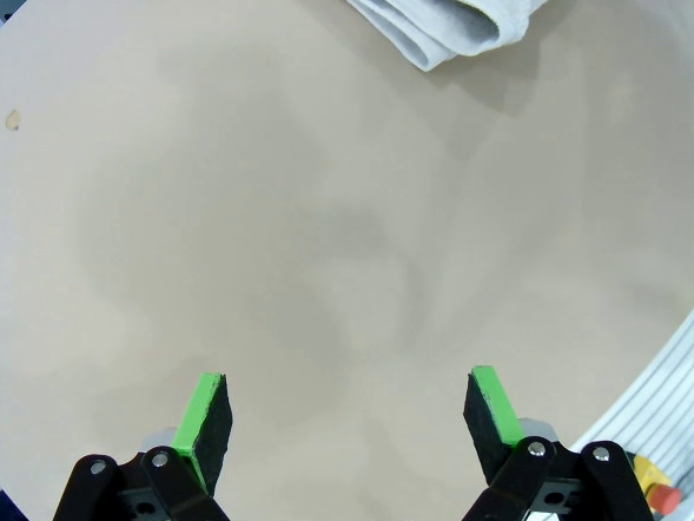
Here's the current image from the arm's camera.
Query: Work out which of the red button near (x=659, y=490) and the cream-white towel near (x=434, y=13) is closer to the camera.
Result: cream-white towel
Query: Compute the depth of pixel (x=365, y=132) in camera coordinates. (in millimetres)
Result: 272
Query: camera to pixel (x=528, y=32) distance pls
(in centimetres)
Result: 27.7
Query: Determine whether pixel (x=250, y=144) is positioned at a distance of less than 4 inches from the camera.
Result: Nope.
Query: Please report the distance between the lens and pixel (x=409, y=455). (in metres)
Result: 0.285
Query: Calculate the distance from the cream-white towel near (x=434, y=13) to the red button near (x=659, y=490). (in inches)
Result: 22.8
